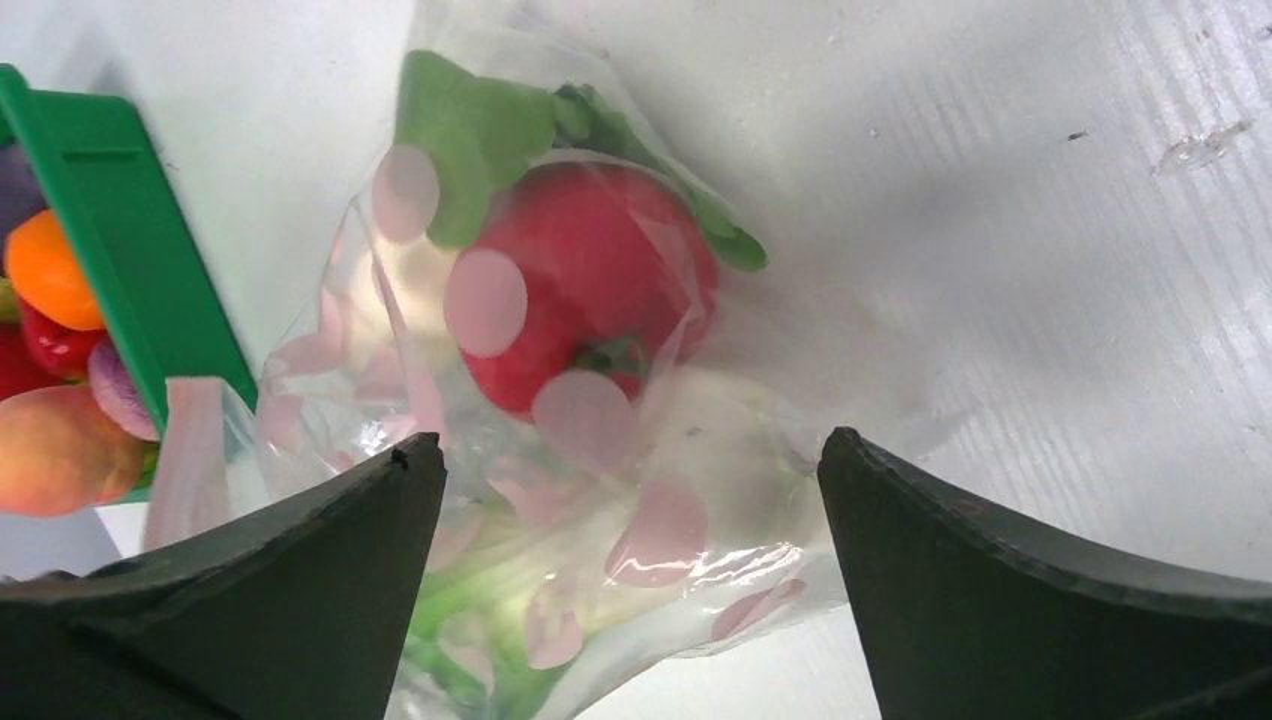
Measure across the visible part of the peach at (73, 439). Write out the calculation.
Real span ~ 7.3 cm
Edges: (73, 386), (73, 512)
Apparent span = 512 - 386 = 126 px
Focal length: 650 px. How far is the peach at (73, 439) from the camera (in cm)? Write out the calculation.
Depth = focal length * real span / apparent span = 650 * 7.3 / 126 = 37.7 cm
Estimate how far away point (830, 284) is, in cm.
20.2
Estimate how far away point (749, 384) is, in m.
0.214
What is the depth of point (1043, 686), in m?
0.068
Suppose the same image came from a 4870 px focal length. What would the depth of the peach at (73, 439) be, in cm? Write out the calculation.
Depth = focal length * real span / apparent span = 4870 * 7.3 / 126 = 282.2 cm
